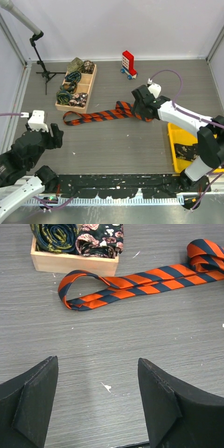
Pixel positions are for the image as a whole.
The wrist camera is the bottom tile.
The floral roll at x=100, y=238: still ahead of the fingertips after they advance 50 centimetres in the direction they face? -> nope
